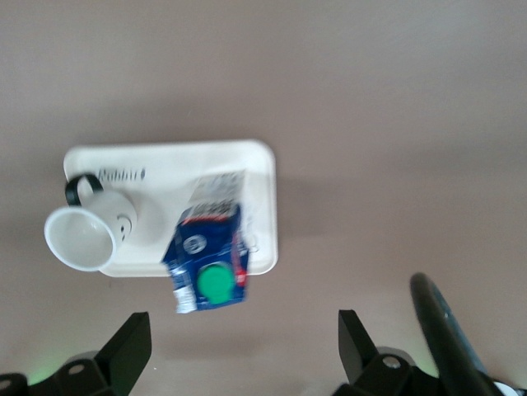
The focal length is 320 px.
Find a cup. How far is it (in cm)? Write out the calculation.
Location: (85, 234)
Edge pixels: (63, 262), (110, 190)
Span in the image = √((110 − 63)² + (262 − 190)²) = 86 px
Actual span ≈ 11.5 cm
Depth = focal length × actual span / span in the image = 320 × 11.5 / 86 = 42.8 cm
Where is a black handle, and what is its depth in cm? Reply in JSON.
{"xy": [72, 186], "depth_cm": 44.6}
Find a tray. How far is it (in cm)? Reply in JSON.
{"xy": [158, 175], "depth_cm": 47.2}
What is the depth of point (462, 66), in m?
0.40
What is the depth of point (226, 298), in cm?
27.9
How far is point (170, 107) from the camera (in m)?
0.43
